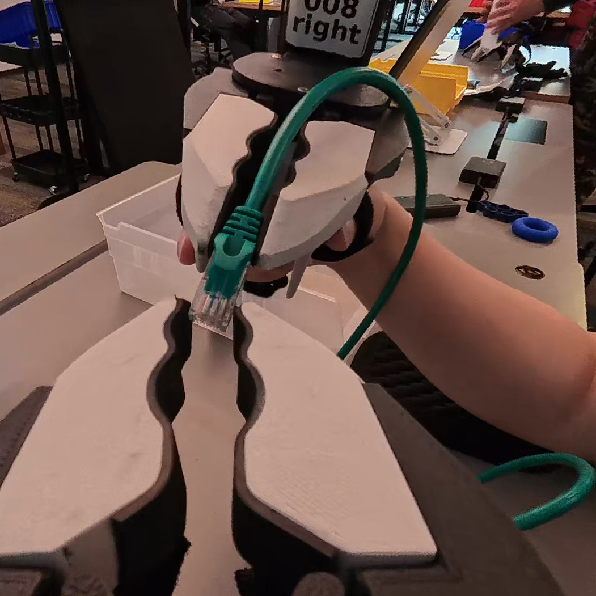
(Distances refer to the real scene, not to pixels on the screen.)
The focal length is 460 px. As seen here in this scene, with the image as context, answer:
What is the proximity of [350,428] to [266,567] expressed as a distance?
1.12 inches

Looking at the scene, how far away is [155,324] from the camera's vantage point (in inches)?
4.28

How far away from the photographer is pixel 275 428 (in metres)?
0.08

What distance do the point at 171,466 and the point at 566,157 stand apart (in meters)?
1.39

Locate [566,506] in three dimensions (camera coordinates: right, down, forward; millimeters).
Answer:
(192, 159, 372)

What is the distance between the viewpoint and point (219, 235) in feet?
0.44

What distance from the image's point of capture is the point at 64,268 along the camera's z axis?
555 millimetres

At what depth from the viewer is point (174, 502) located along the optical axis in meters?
0.07

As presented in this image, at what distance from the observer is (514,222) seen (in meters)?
0.88

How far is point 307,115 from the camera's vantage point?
0.17m

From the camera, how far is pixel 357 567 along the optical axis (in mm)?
62

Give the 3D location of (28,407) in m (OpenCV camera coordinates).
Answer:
(-0.053, 0.021, 0.078)

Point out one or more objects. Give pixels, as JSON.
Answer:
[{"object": "clear plastic tray", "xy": [136, 240]}, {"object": "green ethernet cord", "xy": [265, 170]}, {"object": "clear plug", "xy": [214, 308]}]
